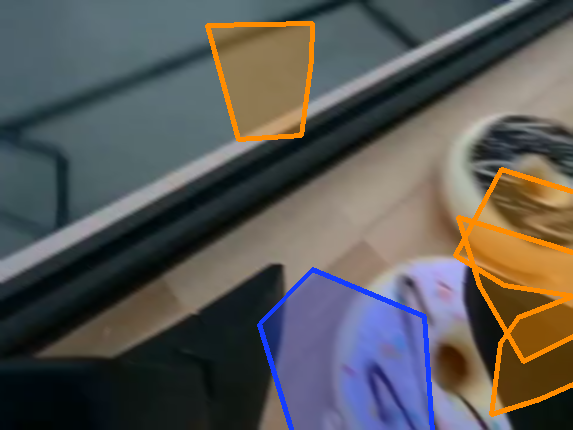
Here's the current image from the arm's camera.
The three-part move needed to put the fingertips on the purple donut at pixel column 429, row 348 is 1.7cm to the right, 2.4cm down and 0.4cm forward.
